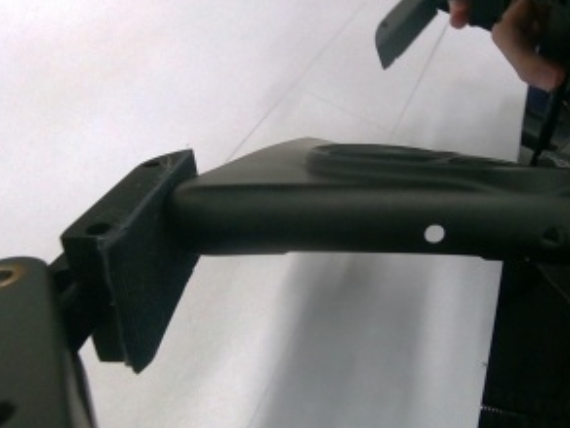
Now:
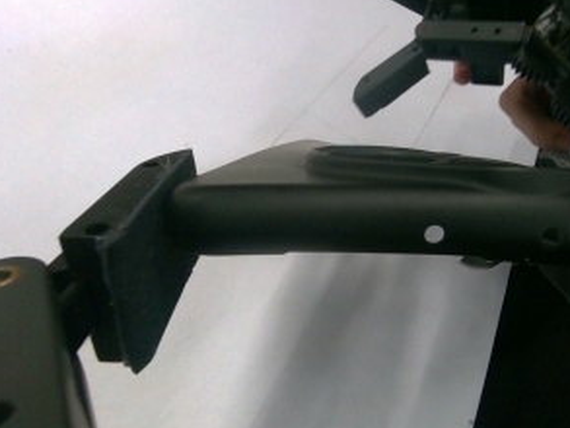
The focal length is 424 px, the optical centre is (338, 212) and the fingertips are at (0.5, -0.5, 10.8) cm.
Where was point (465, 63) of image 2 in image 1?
[466, 0]
